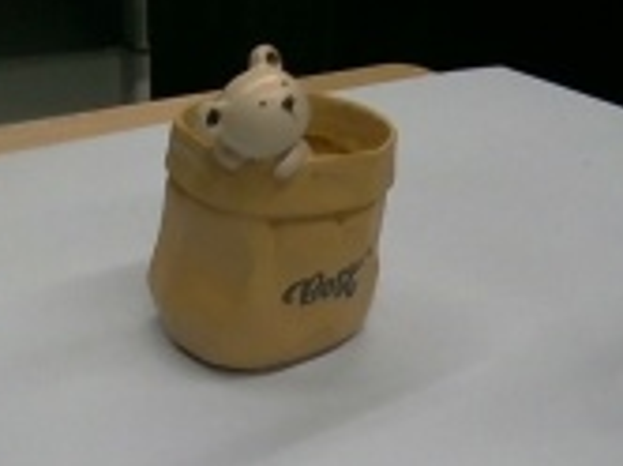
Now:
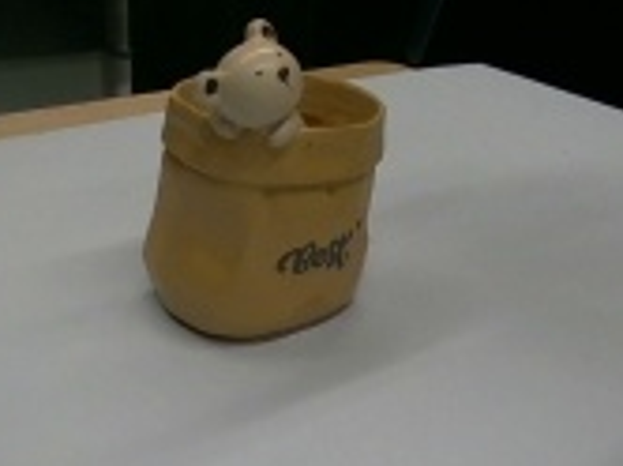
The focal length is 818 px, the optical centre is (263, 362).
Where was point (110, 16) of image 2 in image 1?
[128, 13]
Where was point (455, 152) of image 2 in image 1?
[473, 163]
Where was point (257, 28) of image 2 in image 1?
[261, 54]
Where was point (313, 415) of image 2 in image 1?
[319, 452]
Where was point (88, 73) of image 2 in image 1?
[107, 70]
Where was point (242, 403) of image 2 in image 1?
[246, 440]
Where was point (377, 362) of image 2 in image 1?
[386, 394]
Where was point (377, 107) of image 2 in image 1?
[388, 131]
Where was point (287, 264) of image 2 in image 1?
[294, 295]
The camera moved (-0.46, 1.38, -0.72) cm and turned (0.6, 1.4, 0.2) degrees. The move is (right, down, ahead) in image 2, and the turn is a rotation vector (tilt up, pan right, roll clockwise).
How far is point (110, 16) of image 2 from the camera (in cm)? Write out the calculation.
Match in image 1: (128, 13)
Lens distortion: small
Without the rotation = (128, 13) rotated by (-0.6, -1.4, -0.2) degrees = (107, 22)
Shift in y = 22 − 16 = 6 px, too small to triangulate
Depth by eye ≈ 179.9 cm
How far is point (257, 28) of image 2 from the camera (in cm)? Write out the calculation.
Match in image 1: (261, 54)
Lens distortion: small
Without the rotation = (261, 54) rotated by (-0.6, -1.4, -0.2) degrees = (240, 64)
Shift in y = 64 − 28 = 36 px
Pixels from centre = 64 − 362 = -298 px
Depth = (focal length × move down − pixels from centre × move ahead) / shift = (818 × 1.38 − (-298) × (-0.72)) / 36 = (1128.84 − 214.56) / 36 = 914.28 / 36 = 25.4 cm
